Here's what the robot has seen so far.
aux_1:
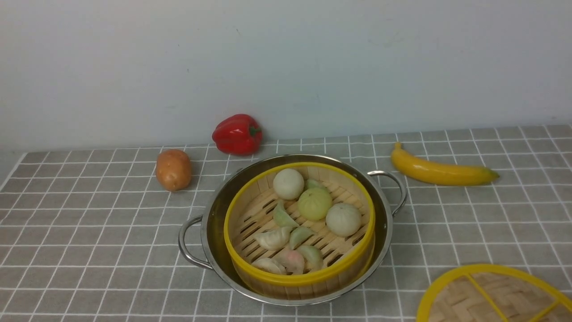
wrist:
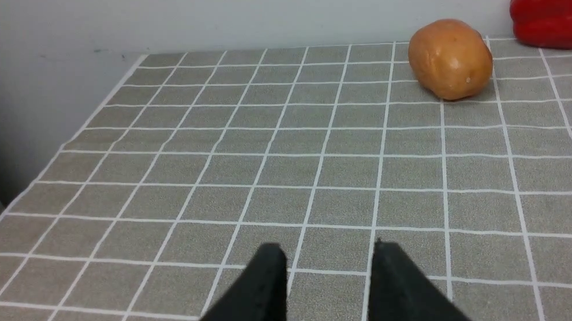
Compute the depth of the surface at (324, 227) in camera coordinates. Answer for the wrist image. 35.0 cm
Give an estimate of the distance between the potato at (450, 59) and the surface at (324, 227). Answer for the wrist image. 18.3 cm
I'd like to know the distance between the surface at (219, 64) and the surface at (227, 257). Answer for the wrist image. 28.7 cm
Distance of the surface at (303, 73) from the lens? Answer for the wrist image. 52.8 cm
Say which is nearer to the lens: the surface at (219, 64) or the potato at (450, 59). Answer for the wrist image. The potato at (450, 59)
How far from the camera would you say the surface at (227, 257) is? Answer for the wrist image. 34.2 cm
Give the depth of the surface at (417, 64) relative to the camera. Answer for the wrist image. 45.4 cm
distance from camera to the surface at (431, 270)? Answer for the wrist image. 30.7 cm
